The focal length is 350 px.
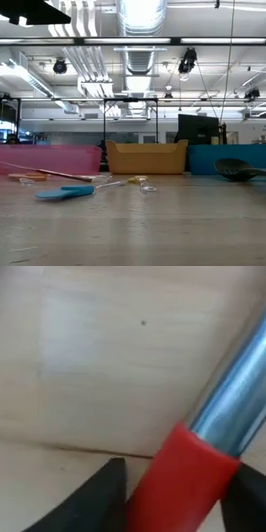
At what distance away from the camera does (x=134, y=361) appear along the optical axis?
0.293 ft

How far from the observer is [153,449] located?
0.096 m

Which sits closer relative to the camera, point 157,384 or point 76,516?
point 76,516

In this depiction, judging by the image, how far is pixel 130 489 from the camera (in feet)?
0.325

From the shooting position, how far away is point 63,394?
9.0 centimetres

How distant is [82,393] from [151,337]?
2.2cm

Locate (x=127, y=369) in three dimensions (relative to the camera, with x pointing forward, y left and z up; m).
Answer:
(0.089, 0.001, 0.007)

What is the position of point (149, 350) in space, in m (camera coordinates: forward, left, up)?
(0.089, -0.004, 0.012)

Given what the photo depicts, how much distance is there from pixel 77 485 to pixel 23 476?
0.015 meters

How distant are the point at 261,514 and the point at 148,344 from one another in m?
0.047

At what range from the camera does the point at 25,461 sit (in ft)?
0.307

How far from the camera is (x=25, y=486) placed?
0.095 meters

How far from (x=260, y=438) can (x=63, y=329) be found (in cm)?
6.1

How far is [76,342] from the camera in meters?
0.086

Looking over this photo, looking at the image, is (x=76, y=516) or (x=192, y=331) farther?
(x=192, y=331)

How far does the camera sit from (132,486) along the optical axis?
99 mm

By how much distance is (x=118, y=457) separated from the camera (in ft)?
0.323

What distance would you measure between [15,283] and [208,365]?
0.164 ft

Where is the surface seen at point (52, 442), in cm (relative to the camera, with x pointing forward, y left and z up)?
(9.3, 2.1, -1.2)

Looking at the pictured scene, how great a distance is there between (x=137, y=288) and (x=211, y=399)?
3.1 cm

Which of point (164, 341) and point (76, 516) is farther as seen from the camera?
point (164, 341)
